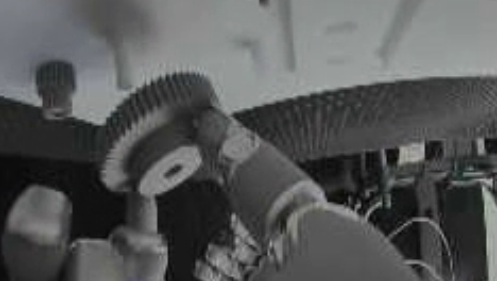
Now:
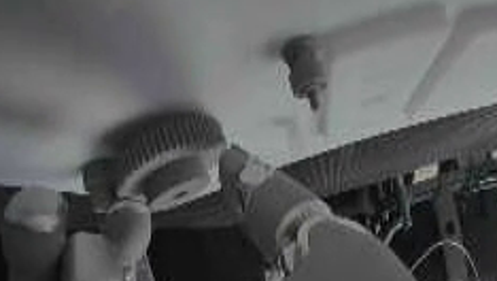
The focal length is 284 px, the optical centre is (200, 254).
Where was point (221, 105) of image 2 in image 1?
[177, 13]
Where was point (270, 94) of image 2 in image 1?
[225, 0]
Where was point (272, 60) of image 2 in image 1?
out of view
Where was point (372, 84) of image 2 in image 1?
[338, 3]
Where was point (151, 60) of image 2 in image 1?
out of view
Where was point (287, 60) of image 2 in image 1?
out of view
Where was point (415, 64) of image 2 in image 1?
out of view
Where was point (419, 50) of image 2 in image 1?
out of view
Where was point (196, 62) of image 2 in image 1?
out of view
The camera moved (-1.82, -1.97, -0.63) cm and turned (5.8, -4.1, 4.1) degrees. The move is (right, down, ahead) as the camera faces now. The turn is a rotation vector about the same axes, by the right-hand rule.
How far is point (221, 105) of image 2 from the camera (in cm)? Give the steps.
In image 1: (177, 13)
Lens distortion: too large to triangulate
Estimated depth ≈ 12.3 cm
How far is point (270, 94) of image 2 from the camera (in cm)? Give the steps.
In image 1: (225, 0)
Lens distortion: too large to triangulate
Estimated depth ≈ 12.3 cm
